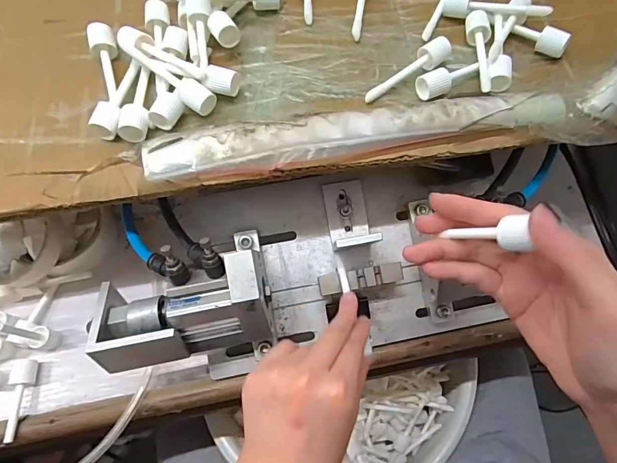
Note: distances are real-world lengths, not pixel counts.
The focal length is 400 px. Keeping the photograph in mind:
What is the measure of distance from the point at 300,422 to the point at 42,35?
0.370 m

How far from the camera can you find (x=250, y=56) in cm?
32.4

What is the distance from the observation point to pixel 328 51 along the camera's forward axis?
0.325 meters

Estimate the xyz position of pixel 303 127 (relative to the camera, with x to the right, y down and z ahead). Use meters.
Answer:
(-0.002, -0.073, 0.281)

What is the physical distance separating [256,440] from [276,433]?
0.64 inches

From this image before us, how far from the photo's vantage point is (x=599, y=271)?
167mm

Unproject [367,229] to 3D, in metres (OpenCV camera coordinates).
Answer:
(0.054, -0.002, 0.356)

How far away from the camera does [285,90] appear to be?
0.309 metres

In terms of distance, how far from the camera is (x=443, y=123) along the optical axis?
0.275 m

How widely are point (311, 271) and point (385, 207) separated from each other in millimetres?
91

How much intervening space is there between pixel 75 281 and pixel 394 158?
1.098 feet

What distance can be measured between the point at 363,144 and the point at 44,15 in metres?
0.303

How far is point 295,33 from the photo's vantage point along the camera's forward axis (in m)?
0.333

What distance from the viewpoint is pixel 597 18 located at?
332 millimetres

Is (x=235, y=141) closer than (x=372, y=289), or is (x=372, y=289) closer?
(x=235, y=141)

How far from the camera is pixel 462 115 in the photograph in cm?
27.6

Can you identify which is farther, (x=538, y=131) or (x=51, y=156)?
(x=51, y=156)

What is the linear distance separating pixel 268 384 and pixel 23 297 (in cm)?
29.6

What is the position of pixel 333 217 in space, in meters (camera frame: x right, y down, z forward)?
(0.024, -0.013, 0.358)

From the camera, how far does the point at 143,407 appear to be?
352 mm

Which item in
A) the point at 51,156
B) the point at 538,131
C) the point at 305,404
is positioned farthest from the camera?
the point at 51,156

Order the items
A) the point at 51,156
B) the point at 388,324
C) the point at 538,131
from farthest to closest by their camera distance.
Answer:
the point at 388,324 → the point at 51,156 → the point at 538,131

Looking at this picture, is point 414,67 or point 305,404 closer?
point 305,404
